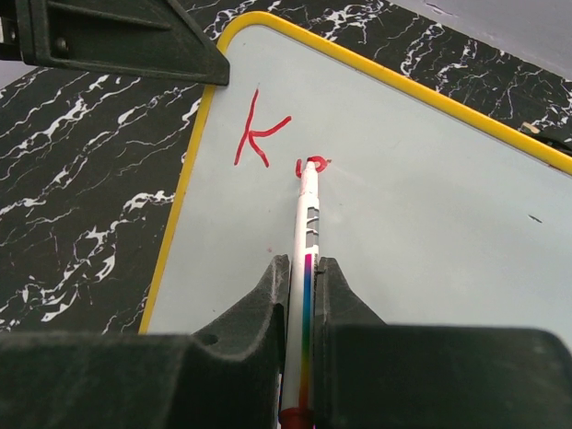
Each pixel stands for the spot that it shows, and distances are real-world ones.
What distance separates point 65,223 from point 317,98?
330 mm

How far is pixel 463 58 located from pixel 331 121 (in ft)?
1.540

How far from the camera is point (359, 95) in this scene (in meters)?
0.179

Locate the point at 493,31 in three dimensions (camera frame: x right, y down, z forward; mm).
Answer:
(312, -276, 571)

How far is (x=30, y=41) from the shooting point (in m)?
0.169

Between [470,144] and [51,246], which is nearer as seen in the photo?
[470,144]

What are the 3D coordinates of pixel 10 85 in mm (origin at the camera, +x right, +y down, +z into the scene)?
(-331, -157, 518)

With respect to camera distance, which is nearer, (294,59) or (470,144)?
(470,144)

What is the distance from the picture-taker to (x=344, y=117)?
0.185 meters

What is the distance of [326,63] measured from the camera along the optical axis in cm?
18.3

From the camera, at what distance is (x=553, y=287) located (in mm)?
156

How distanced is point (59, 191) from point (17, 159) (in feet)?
0.226

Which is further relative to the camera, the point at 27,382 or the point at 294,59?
the point at 294,59

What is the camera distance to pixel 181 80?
0.663ft

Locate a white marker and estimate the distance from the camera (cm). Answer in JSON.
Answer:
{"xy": [308, 202], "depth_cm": 16.8}

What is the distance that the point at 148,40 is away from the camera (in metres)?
0.192

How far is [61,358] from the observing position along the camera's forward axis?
34 mm

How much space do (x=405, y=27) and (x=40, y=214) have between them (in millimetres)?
538

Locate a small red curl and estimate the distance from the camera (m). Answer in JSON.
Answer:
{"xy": [324, 164], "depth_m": 0.196}
